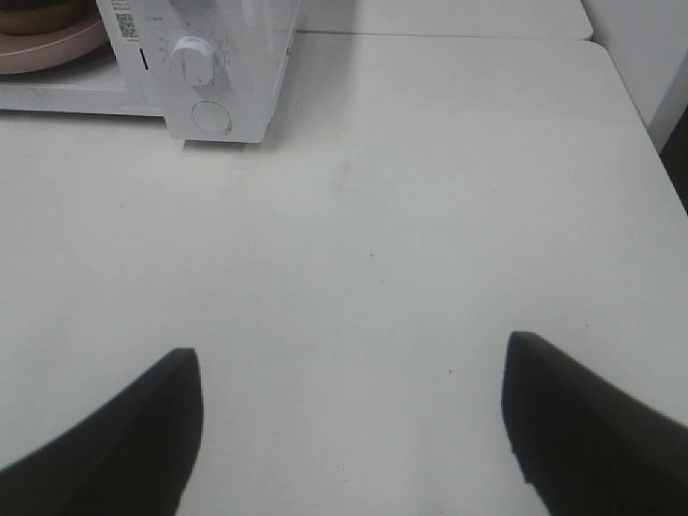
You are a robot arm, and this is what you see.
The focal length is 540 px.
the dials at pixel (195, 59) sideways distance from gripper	left 112 millimeters
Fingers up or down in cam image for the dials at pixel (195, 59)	up
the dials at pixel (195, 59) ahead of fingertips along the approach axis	359 millimeters
